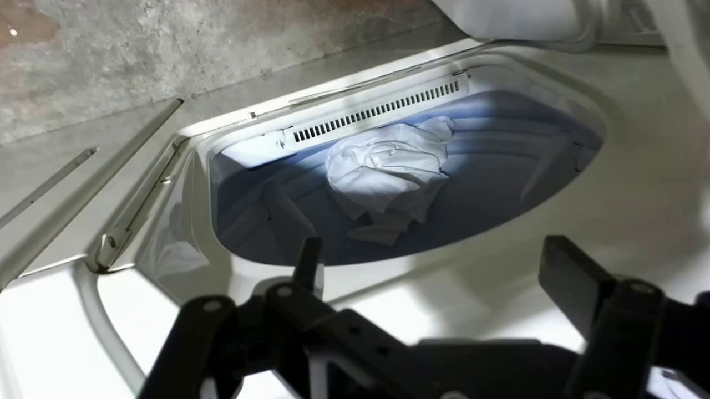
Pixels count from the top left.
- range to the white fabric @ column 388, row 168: 819 millimetres
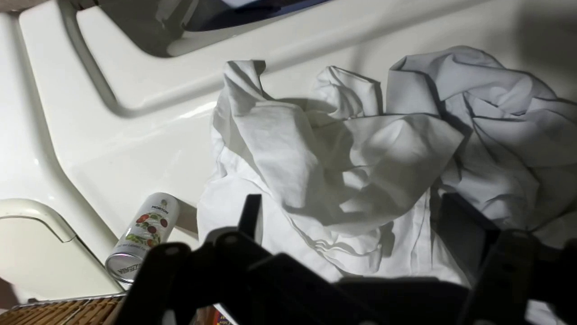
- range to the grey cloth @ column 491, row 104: 279 millimetres
